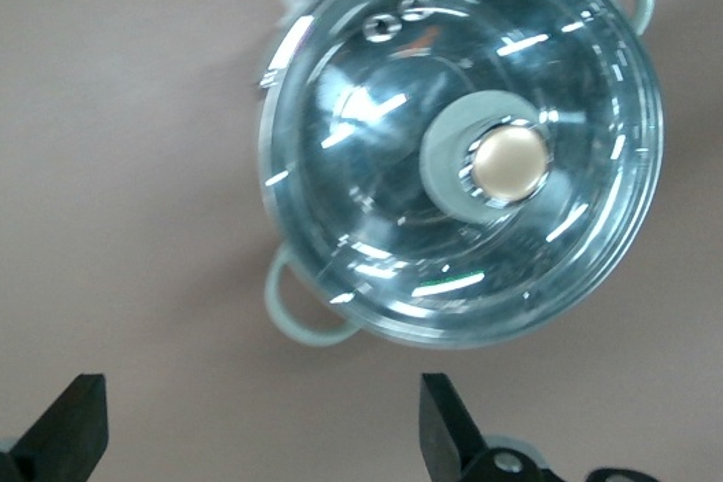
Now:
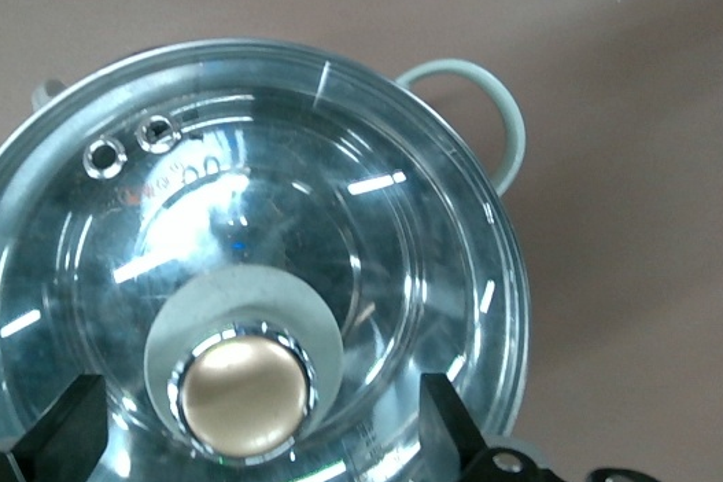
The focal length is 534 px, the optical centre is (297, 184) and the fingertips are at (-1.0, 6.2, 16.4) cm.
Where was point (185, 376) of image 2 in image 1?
[473, 158]
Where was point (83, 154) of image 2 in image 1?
[362, 26]
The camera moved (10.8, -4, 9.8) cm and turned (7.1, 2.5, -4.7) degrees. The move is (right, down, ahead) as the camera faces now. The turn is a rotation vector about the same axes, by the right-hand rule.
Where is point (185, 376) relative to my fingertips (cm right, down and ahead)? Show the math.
Match in image 1: (473, 158)
Lens distortion: small
Without the rotation = (473, 158) rotated by (-7.1, -2.5, 4.7) degrees = (447, 238)
Disparity in x = 447 - 185 = 262 px
Pixels from centre = 447 - 297 = 150 px
Depth = (focal length * move right - pixels from centre * move ahead) / disparity = (534 * 10.8 - 150 * 9.8) / 262 = (5767.2 - 1470) / 262 = 4297.2 / 262 = 16.4 cm
Right of the camera = (x - centre x) * depth / focal length = (185 - 297) * 16.4 / 534 = -3.4 cm
Down from the camera = (y - centre y) * depth / focal length = (376 - 184) * 16.4 / 534 = 5.9 cm
Offset = (right, down, depth) - fingertips = (-3.4, 5.9, 16.4) - (-1.0, 6.2, 16.4) = (-2.4, -0.3, 0.0) cm
Is that point where the fingertips would close? maybe
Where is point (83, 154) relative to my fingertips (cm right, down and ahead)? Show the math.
Match in image 1: (362, 26)
Lens distortion: small
Without the rotation = (362, 26) rotated by (-7.1, -2.5, 4.7) degrees = (347, 101)
Disparity in x = 347 - 83 = 264 px
Pixels from centre = 347 - 297 = 50 px
Depth = (focal length * move right - pixels from centre * move ahead) / disparity = (534 * 10.8 - 50 * 9.8) / 264 = (5767.2 - 490) / 264 = 5277.2 / 264 = 20.0 cm
Right of the camera = (x - centre x) * depth / focal length = (83 - 297) * 20.0 / 534 = -8.0 cm
Down from the camera = (y - centre y) * depth / focal length = (154 - 184) * 20.0 / 534 = -1.1 cm
Offset = (right, down, depth) - fingertips = (-8.0, -1.1, 20.0) - (-1.0, 6.2, 16.4) = (-7.0, -7.3, 3.6) cm
Is that point where the fingertips would close? no
